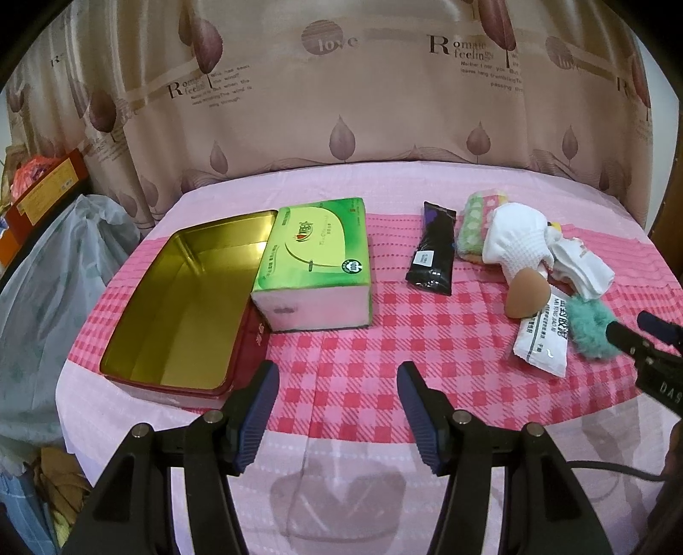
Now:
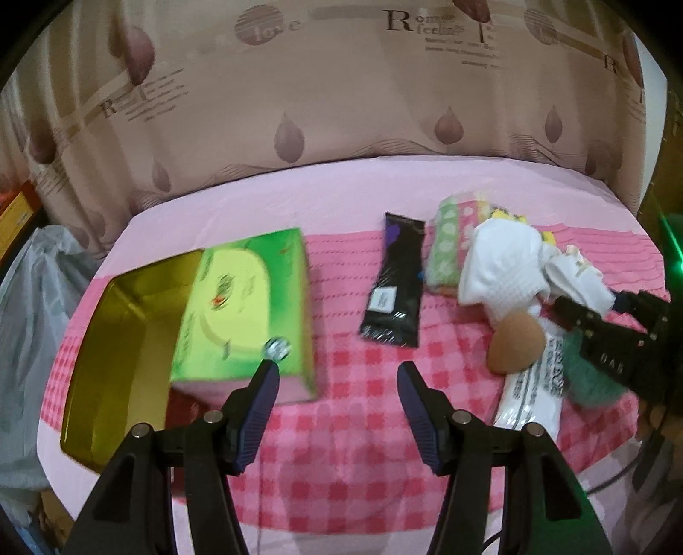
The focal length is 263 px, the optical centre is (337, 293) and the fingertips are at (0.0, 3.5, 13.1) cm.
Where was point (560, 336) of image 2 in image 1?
[564, 298]
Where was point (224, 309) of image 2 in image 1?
[306, 242]
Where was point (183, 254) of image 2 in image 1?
[254, 214]
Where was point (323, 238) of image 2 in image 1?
[373, 217]
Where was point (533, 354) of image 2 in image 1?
[541, 302]
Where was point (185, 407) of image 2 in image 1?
[257, 320]
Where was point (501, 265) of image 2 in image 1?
[514, 234]
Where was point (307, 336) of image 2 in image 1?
[369, 269]
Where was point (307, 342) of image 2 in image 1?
[370, 273]
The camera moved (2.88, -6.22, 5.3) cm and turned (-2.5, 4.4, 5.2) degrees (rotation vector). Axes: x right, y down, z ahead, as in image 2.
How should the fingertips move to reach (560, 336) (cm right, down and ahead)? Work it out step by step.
Same point in image 1: (564, 298)
Lens distortion: too large to triangulate
Depth by eye ≈ 16.4 cm
Right of the camera ≈ 19.3 cm
Down from the camera ≈ 3.8 cm
Offset = (right, down, depth) - fingertips = (19.3, 3.8, 16.4) - (0.0, 3.5, 13.1) = (19.3, 0.3, 3.3) cm
Between the fingers? no
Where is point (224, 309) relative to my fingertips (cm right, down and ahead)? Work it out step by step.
Same point in image 1: (306, 242)
Lens distortion: small
Without the rotation = (306, 242) rotated by (2.5, -4.4, -5.2) degrees = (280, 233)
Shift in y = 233 - 309 = -76 px
Pixels from centre = 233 - 293 = -60 px
Depth = (focal length × move down - pixels from centre × move ahead) / shift = (263 × (-6.22) - (-60) × 5.3) / (-76) = (-1635.86 - (-318)) / (-76) = -1317.86 / (-76) = 17.3 cm
Right of the camera ≈ -8.0 cm
Down from the camera ≈ 1.2 cm
Offset = (right, down, depth) - fingertips = (-8.0, 1.2, 17.3) - (0.0, 3.5, 13.1) = (-8.0, -2.3, 4.2) cm
Between the fingers? no
